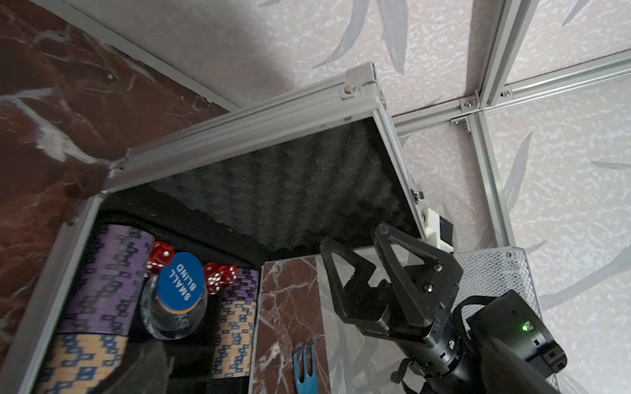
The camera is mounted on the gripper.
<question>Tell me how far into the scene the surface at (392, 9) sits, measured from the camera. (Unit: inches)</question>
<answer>About 12.8 inches.</answer>
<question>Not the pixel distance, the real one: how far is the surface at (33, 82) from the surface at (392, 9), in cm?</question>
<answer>About 33.6 centimetres.</answer>
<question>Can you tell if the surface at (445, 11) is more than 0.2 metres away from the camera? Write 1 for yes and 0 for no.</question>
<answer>1</answer>
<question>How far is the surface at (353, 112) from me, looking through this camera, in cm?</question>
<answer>About 15.9 centimetres.</answer>
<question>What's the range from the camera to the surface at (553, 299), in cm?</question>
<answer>About 47.6 centimetres.</answer>
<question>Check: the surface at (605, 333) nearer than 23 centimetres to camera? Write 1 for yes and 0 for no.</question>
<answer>0</answer>
